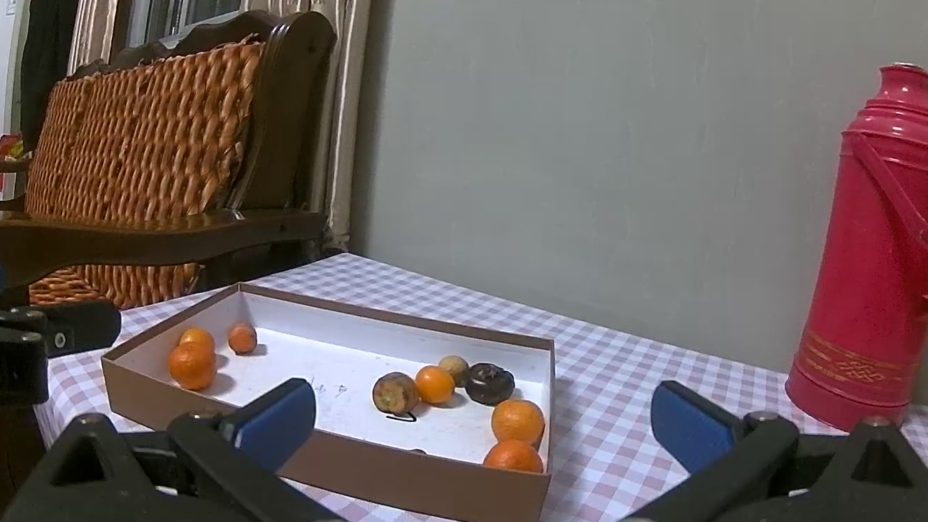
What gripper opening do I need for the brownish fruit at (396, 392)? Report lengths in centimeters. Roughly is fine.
Somewhere near 4 cm.
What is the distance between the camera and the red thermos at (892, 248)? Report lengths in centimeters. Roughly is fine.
Looks like 38 cm.
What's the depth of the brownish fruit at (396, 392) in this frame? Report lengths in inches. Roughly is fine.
I'd estimate 15 in.
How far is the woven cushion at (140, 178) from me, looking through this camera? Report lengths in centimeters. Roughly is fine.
I'd estimate 86 cm.
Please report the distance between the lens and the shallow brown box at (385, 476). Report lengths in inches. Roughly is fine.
11 in.
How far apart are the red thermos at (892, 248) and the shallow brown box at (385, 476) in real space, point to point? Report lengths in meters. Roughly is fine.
0.46 m
